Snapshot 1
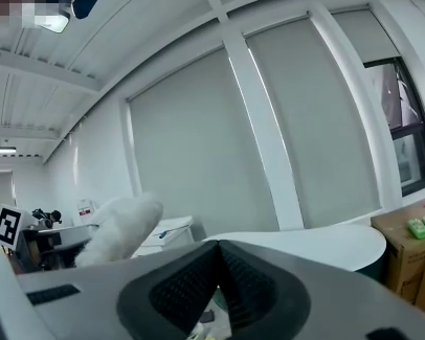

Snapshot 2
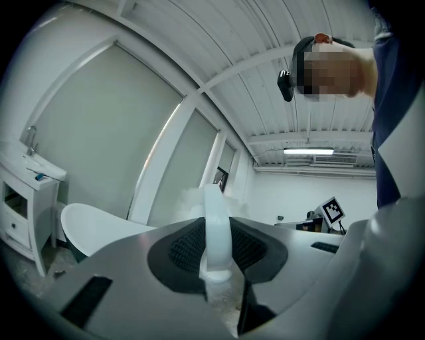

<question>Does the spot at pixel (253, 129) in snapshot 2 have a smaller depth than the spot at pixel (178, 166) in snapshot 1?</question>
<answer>no</answer>
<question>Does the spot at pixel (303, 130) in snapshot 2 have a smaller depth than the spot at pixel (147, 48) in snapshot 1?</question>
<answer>no</answer>
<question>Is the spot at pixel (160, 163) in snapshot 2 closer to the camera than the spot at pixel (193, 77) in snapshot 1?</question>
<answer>yes</answer>
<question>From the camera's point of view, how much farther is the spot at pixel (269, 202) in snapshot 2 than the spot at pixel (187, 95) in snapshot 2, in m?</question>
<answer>1.58 m</answer>
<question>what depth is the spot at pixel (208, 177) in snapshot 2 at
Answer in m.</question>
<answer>1.81 m</answer>
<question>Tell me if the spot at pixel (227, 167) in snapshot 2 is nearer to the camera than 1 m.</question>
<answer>no</answer>
